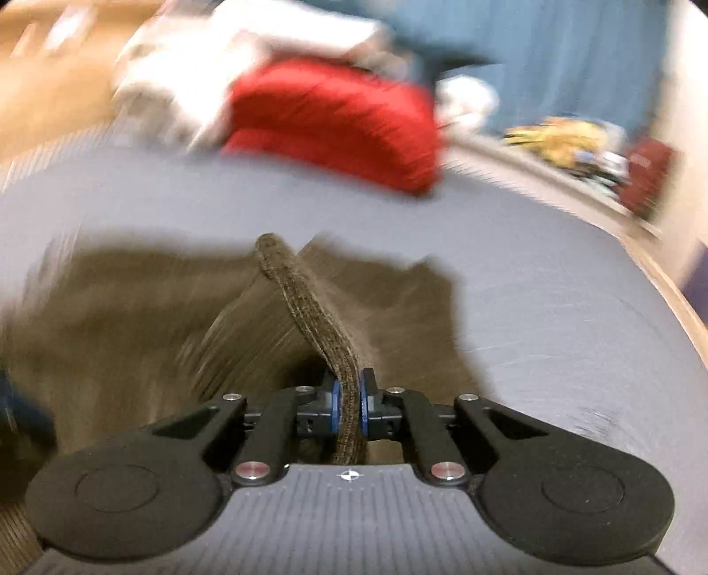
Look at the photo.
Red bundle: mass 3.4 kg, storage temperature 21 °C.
Give me the range from the camera to the red folded blanket located at column 336, row 120. Report lengths in centimeters.
67.4 cm, roughly.
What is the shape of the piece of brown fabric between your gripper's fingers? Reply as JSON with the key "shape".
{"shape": "long narrow strip"}
Along the viewing direction, how far away is point column 582, row 248 (centimeters)?
About 79.4 cm.
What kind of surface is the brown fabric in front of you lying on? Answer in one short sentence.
It is lying on a wide, flat surface covered in grey cloth, like a bed.
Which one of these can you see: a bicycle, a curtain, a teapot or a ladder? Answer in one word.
Curtain
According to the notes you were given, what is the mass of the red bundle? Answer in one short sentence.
The red bundle has a mass of 3.4 kg.
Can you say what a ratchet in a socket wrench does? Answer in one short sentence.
It lets the handle swing back freely while turning the fastener in only one direction.
From the camera's viewpoint, is point column 217, row 96 closer in than point column 564, row 396?
No.
